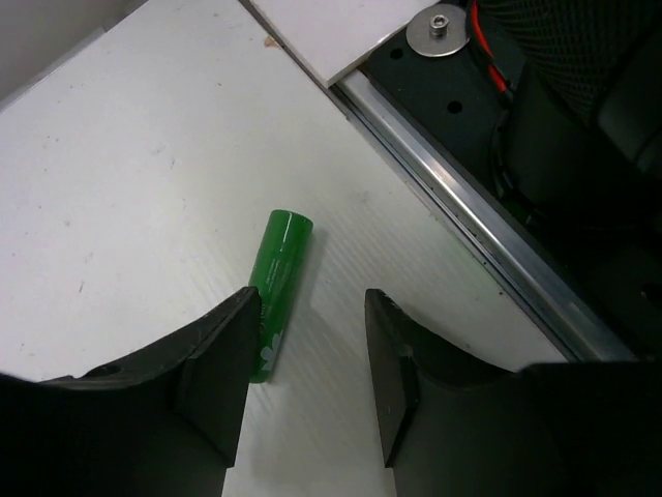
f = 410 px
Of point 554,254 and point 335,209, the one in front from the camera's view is point 554,254.
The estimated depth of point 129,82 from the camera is 22.9 cm.
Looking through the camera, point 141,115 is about 22.0 cm away.
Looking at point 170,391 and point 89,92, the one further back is point 89,92.
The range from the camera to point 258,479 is 15.2 cm.
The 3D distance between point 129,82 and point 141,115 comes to 2.7 cm.
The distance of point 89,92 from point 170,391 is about 23.6 cm.
